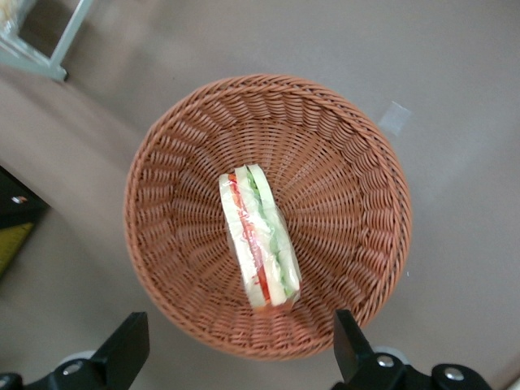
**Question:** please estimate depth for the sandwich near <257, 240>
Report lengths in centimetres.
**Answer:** Roughly 27.9 centimetres.

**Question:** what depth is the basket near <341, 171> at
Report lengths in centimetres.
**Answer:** The basket near <341, 171> sits about 34.3 centimetres away.

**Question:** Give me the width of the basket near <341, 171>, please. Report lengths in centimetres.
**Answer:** Something like 28.9 centimetres.

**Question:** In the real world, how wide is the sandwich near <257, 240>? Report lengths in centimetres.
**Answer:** Close to 5.0 centimetres.

